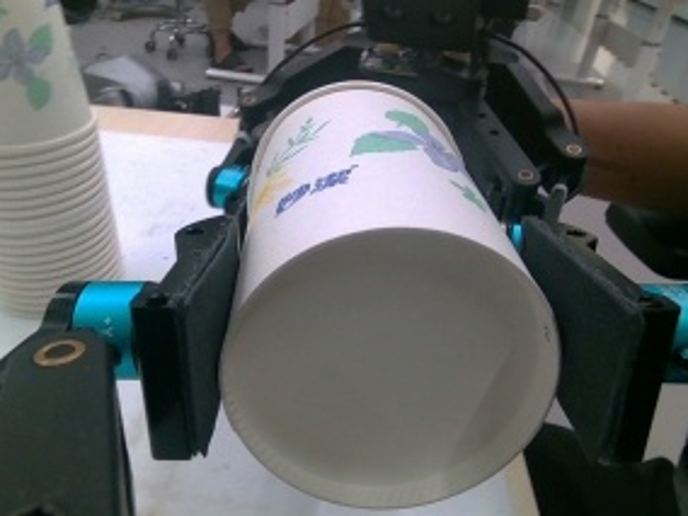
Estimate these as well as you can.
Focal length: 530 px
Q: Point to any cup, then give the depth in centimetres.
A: x=388, y=311, 8.0 centimetres
